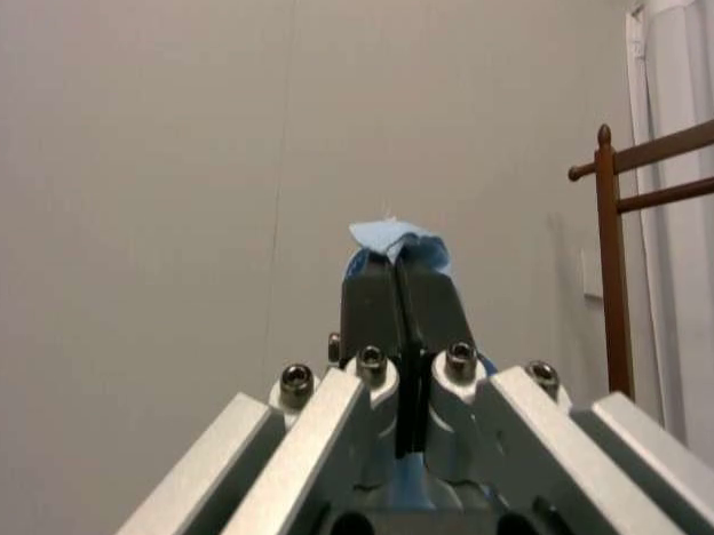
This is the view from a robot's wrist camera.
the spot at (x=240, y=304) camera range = 59.4 cm
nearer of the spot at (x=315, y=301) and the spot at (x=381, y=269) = the spot at (x=381, y=269)
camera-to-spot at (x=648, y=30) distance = 121.6 cm
